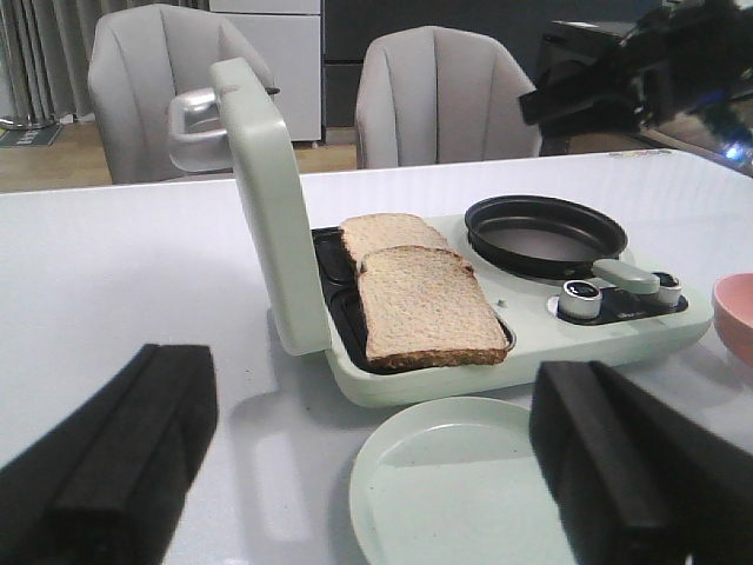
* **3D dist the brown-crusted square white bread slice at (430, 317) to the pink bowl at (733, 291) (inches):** 12.5
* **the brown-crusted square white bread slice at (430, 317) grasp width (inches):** 4.0
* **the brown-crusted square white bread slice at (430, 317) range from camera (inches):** 17.9
